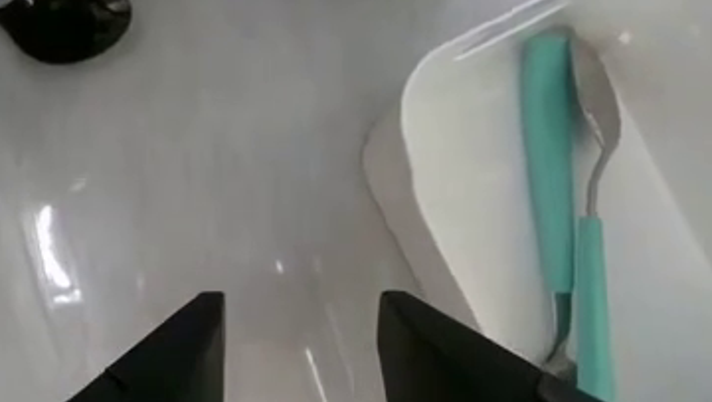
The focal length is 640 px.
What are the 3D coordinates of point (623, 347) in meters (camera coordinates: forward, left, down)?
(0.306, -0.117, 0.065)

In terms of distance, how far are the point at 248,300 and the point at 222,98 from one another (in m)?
0.087

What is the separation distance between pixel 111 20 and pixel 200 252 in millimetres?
101

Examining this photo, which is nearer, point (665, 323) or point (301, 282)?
point (301, 282)

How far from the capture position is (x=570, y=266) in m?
0.288

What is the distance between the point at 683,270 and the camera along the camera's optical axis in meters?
0.317

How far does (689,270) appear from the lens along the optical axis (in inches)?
12.50

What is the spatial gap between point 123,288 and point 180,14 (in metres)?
0.119

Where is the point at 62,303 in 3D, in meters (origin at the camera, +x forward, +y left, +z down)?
(0.249, 0.120, 0.042)

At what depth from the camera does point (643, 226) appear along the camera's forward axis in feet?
1.031

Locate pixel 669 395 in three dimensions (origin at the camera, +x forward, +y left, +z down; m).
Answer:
(0.309, -0.138, 0.087)

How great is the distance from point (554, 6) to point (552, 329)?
0.134 meters

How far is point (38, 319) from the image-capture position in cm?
24.7

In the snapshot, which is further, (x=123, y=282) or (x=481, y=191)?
(x=481, y=191)

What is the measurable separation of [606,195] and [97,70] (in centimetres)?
23.1

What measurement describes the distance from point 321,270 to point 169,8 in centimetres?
12.9

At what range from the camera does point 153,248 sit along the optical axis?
260 millimetres

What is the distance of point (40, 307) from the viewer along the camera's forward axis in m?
0.247

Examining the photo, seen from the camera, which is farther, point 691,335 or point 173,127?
point 691,335

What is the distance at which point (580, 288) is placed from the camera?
28.2 centimetres

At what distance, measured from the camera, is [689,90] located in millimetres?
283
